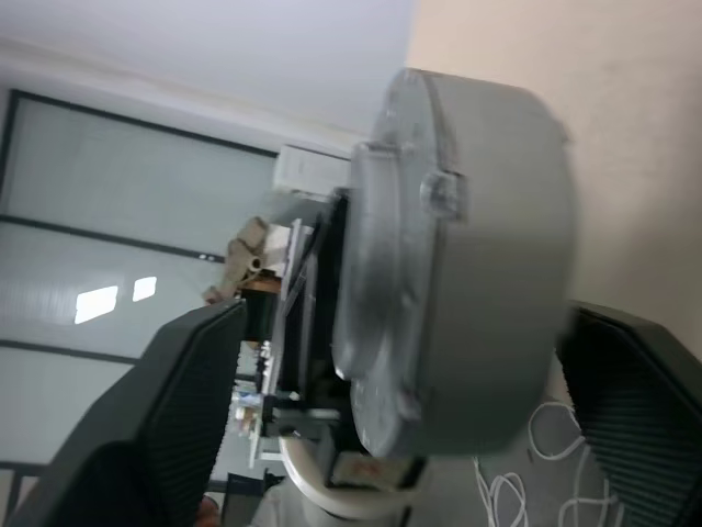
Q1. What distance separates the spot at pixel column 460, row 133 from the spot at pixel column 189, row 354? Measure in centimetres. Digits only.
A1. 5.6

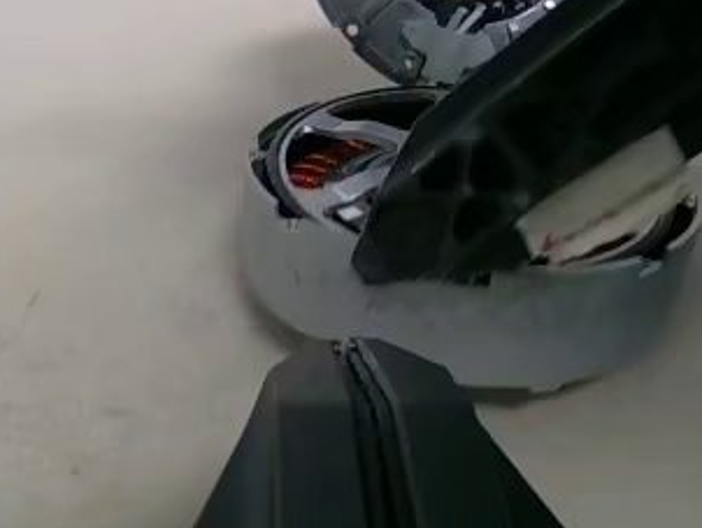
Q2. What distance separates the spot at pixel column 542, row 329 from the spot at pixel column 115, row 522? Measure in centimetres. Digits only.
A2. 8.3

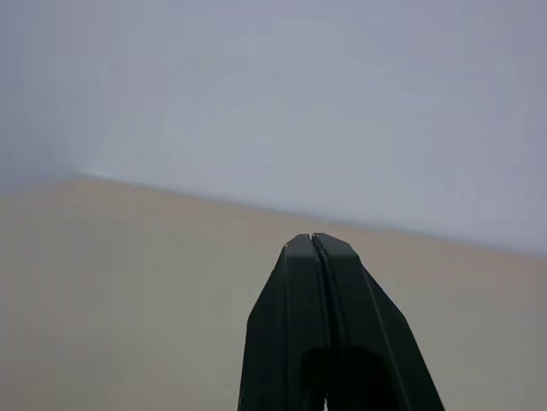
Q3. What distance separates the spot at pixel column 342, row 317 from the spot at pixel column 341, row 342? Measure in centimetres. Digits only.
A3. 0.5

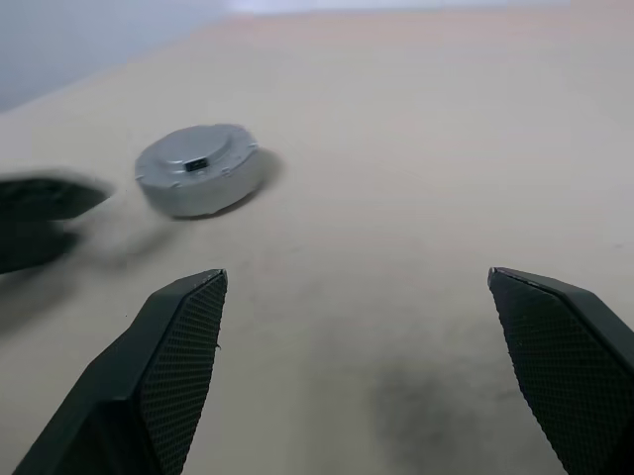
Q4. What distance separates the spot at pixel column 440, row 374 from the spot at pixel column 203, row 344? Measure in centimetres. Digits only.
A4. 10.0

